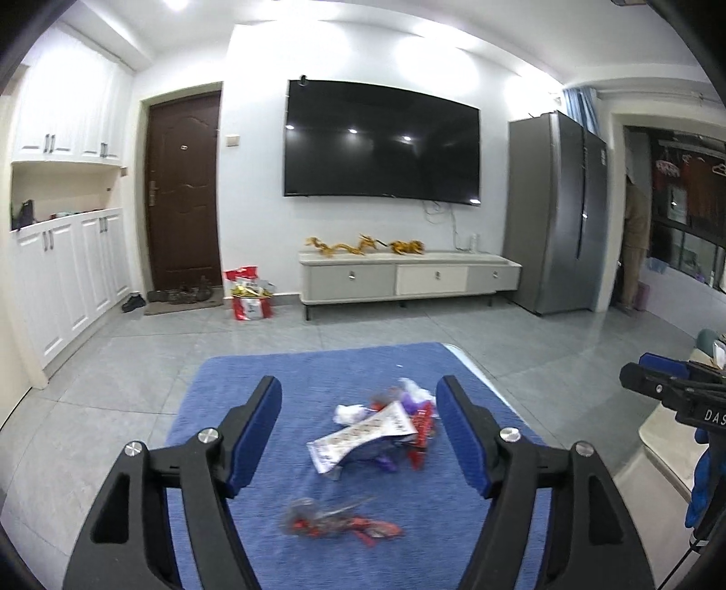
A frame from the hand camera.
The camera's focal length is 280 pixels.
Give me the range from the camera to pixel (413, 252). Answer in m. Approximately 2.00 metres.
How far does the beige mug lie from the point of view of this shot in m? I don't see a beige mug.
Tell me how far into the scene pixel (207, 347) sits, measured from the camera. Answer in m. Approximately 1.45 metres.
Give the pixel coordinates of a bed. I can't spot any bed.
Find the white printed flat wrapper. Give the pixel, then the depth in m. (363, 434), 0.32 metres
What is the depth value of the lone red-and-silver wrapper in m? Approximately 0.23 metres.
